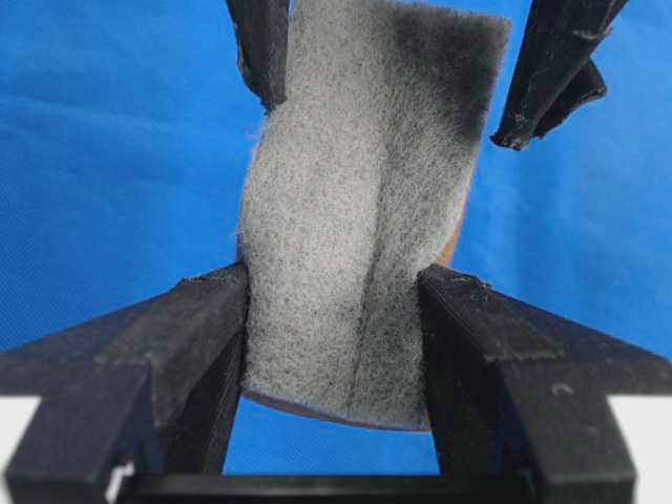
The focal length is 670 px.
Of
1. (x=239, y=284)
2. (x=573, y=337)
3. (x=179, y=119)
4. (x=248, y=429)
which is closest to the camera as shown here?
(x=573, y=337)

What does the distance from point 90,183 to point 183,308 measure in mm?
202

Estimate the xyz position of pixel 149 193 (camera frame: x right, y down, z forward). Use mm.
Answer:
(-77, -24, 294)

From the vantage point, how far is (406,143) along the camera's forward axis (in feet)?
0.47

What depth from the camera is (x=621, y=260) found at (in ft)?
1.00

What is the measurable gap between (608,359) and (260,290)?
0.244ft

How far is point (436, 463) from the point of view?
0.27 metres

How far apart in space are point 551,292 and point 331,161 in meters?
0.19

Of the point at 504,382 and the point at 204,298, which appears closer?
the point at 504,382

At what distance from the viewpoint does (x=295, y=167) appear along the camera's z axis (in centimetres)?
14.2

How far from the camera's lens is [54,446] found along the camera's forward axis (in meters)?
0.07

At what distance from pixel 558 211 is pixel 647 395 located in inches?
9.72

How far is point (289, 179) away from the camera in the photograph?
0.463ft

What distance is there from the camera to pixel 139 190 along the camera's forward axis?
29.3cm

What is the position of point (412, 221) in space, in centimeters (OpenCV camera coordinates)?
(1.9, -0.6, 14.3)

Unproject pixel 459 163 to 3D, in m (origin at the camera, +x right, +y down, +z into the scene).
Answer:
(0.029, -0.018, 0.143)

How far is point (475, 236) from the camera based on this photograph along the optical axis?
302 millimetres

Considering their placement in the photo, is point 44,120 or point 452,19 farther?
point 44,120

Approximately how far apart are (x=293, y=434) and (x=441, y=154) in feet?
0.53

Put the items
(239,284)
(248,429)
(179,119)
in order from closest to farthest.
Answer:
1. (239,284)
2. (248,429)
3. (179,119)

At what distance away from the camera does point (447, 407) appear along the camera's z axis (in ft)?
0.40

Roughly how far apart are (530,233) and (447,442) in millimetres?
204

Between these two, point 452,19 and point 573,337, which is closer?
point 573,337
